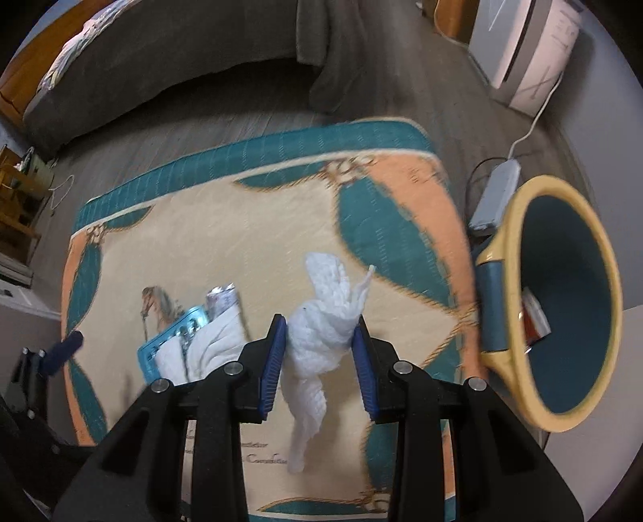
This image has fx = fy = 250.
How far does the camera sit from the spot at (161, 276)? I need it in meters.
Answer:
About 0.213 metres
Which of these is closer to the viewer: the spot at (176, 196) or the spot at (326, 427)?
Answer:
The spot at (326, 427)
Which one's nearer, the spot at (311, 338) or the spot at (468, 340)?
Answer:
The spot at (311, 338)
Let me know whether the spot at (269, 264) is farther from the camera than 0.14 metres.
Answer:
Yes
